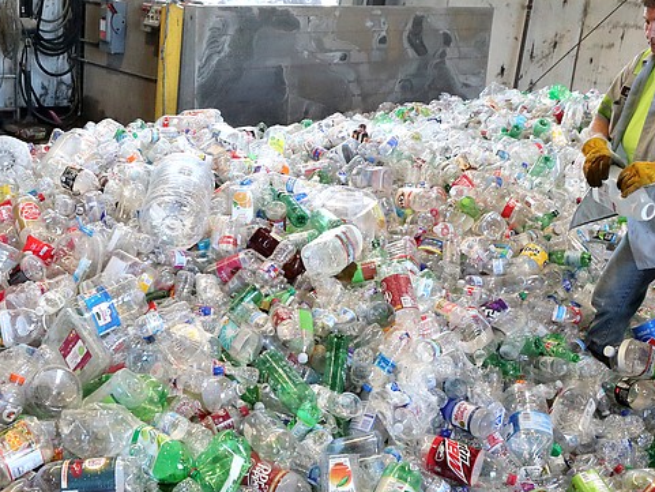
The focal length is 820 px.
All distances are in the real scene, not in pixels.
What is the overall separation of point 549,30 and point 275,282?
642 cm

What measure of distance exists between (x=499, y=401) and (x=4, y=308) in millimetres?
1787

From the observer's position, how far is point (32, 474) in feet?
7.10

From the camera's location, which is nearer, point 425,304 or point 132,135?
point 425,304

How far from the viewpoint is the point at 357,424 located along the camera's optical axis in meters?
2.62

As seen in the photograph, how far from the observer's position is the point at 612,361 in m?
3.46

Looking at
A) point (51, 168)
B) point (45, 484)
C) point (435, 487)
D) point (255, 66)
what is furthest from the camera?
point (255, 66)

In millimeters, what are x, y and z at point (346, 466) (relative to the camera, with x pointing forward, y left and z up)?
(2365, -55, -640)

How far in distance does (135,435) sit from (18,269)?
115 centimetres

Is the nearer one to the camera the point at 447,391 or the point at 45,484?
the point at 45,484

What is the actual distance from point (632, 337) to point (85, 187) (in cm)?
253

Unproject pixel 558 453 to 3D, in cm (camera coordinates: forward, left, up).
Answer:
(288, -81, -72)

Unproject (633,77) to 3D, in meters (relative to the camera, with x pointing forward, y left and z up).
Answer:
(3.20, -1.15, 0.63)

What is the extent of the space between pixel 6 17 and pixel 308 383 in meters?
5.93

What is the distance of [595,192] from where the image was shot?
11.0ft

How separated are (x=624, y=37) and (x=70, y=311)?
6.81 m

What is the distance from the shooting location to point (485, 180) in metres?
4.56

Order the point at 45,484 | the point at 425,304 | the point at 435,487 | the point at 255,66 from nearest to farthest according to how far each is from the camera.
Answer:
the point at 45,484 → the point at 435,487 → the point at 425,304 → the point at 255,66

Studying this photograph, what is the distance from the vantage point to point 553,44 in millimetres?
8650

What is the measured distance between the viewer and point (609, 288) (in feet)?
11.3

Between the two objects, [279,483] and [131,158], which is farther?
[131,158]

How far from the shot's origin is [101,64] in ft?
21.9

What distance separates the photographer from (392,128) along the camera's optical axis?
538cm
